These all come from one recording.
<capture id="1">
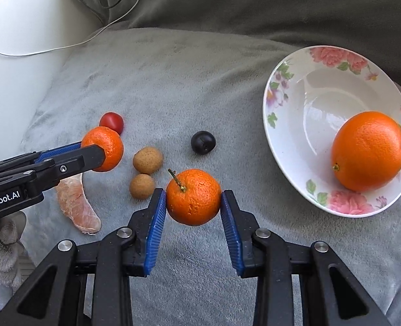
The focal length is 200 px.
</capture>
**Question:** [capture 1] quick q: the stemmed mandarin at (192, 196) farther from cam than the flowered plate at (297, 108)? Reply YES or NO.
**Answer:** NO

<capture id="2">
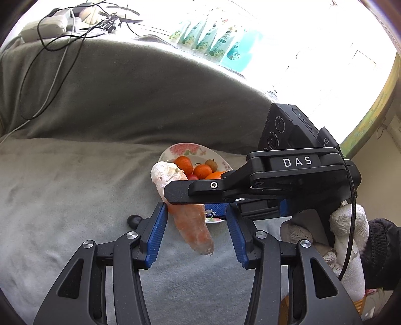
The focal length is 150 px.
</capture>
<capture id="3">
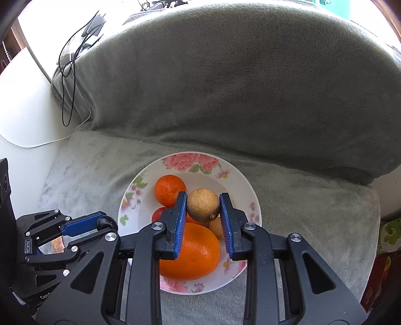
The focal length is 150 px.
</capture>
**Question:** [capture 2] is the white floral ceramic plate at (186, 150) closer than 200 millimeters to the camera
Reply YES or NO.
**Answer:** NO

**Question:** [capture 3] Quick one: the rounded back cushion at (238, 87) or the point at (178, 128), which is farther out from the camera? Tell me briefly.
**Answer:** The point at (178, 128) is farther.

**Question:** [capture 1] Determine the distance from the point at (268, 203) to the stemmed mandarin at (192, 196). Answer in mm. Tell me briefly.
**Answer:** Estimated: 88 millimeters.

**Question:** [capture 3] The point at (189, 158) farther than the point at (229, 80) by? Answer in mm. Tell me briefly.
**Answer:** My estimate is 64 millimeters.

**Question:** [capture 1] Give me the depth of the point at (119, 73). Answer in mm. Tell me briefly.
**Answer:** Its depth is about 265 millimeters.

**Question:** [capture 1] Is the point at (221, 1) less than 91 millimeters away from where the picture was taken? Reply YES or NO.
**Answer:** NO

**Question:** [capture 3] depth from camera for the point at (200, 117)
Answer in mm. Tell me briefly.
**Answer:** Roughly 206 millimeters.

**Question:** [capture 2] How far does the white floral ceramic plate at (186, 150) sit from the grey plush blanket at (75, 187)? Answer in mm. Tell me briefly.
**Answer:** Just about 229 millimeters.

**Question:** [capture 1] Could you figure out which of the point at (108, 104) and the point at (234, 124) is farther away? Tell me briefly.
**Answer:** I'd go with the point at (108, 104).

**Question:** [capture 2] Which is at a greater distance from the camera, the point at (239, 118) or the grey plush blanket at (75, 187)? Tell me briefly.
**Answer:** The point at (239, 118) is further.

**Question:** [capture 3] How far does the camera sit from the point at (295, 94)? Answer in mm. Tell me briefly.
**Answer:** 116 millimeters from the camera.

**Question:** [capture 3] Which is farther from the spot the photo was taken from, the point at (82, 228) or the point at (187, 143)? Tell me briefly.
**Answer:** The point at (187, 143) sits farther back.

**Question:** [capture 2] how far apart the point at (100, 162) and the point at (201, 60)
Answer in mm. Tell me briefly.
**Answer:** Around 280 millimeters, point to point.

